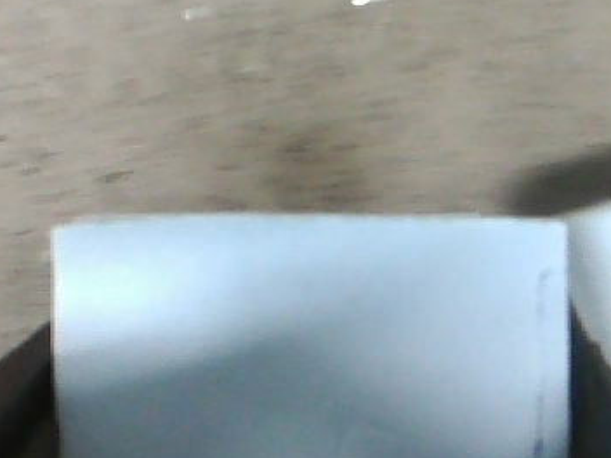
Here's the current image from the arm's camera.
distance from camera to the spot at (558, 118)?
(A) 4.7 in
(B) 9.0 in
(B)
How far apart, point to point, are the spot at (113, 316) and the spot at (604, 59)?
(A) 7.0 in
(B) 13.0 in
(A)
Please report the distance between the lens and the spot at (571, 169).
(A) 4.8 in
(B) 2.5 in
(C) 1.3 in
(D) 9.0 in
(D)
